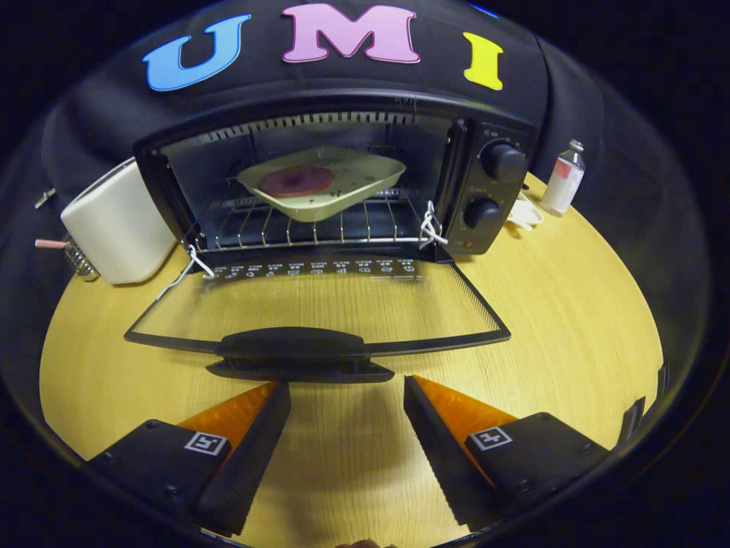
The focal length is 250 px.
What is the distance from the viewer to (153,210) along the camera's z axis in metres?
0.209

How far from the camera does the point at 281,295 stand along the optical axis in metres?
0.230

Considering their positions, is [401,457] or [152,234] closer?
[401,457]

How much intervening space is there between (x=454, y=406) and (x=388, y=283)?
160 millimetres

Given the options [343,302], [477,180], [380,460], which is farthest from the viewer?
[343,302]

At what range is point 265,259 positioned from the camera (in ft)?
0.814

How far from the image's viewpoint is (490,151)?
153mm

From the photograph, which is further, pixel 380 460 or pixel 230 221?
pixel 230 221

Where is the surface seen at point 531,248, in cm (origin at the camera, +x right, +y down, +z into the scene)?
(24.2, -4.5, 30.2)

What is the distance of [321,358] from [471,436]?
0.096 meters

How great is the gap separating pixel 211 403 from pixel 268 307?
118 millimetres

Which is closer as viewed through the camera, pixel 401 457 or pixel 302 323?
pixel 401 457

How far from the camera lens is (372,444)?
0.144 metres

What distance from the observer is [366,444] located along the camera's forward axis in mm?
143

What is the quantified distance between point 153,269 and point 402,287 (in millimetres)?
295

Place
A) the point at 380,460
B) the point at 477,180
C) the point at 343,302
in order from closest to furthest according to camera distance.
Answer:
1. the point at 380,460
2. the point at 477,180
3. the point at 343,302

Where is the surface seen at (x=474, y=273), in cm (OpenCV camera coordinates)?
(12.5, -0.2, 26.4)

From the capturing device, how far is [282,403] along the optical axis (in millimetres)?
121

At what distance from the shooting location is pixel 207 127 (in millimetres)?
116

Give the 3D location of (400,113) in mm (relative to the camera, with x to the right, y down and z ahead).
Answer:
(27, -125, 135)

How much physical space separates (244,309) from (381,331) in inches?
5.15

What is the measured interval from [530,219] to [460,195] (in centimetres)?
24.2

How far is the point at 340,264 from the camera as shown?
0.829ft
